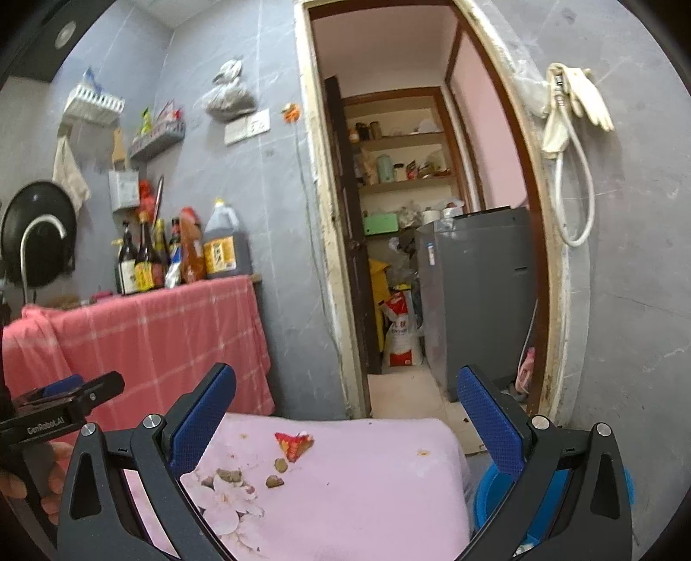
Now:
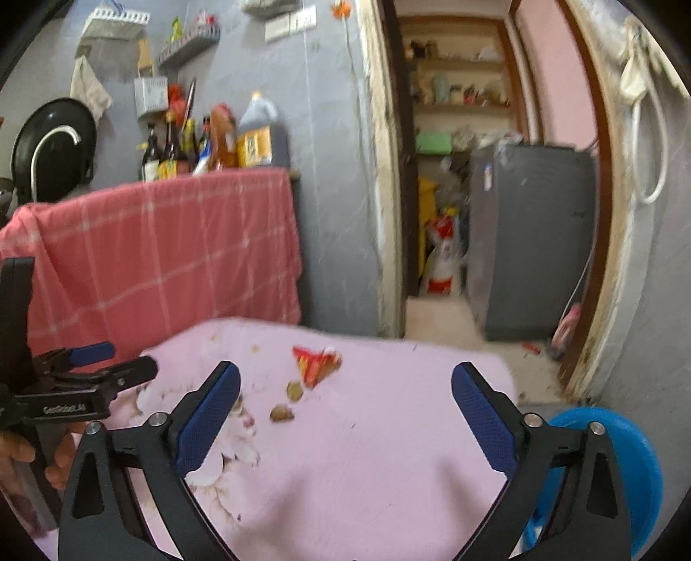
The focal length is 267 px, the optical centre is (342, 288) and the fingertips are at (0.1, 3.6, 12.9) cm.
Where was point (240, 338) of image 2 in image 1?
[230, 428]
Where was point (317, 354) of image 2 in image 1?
[294, 437]
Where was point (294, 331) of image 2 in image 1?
[272, 420]
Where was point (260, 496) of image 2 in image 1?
[270, 534]
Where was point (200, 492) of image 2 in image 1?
[224, 537]
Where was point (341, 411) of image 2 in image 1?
[321, 476]
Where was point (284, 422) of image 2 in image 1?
[277, 487]
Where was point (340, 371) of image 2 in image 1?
[313, 447]
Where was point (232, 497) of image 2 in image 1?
[250, 537]
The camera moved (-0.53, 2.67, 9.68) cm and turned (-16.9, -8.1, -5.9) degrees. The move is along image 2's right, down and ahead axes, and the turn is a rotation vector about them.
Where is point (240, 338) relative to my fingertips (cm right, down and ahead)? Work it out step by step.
In image 1: (230, 428)
Lens distortion: too large to triangulate
Estimated depth ≈ 33.8 cm
Right of the camera ≈ -13.8 cm
Down from the camera ≈ 6.8 cm
From the fingertips = (right, down, depth) - fingertips = (-13.8, 6.8, 33.8) - (0.1, 3.6, 12.9) = (-13.9, 3.2, 20.9) cm
Is that point where the fingertips would close? no
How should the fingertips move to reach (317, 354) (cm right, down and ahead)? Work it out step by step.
In image 1: (294, 437)
Lens distortion: too large to triangulate
Estimated depth ≈ 26.5 cm
Right of the camera ≈ -2.6 cm
Down from the camera ≈ 6.8 cm
From the fingertips = (right, down, depth) - fingertips = (-2.6, 6.8, 26.5) - (0.1, 3.6, 12.9) = (-2.7, 3.2, 13.6) cm
Is that point where the fingertips would close? no
